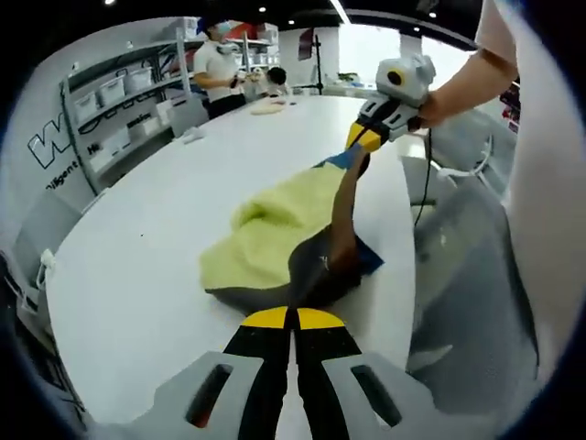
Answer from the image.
depth check: the white table at pixel (138, 274) vs pixel (384, 172), which is farther
Answer: pixel (384, 172)
depth check: pixel (319, 322) vs pixel (180, 181), which is farther
Answer: pixel (180, 181)
depth check: pixel (136, 167) vs pixel (155, 332), which is farther
Answer: pixel (136, 167)
depth check: pixel (355, 116) vs pixel (168, 169), which is farther
Answer: pixel (355, 116)
How long would a straight line from the white table at pixel (138, 274) to pixel (180, 181) be? Use mm.
Answer: 345 mm
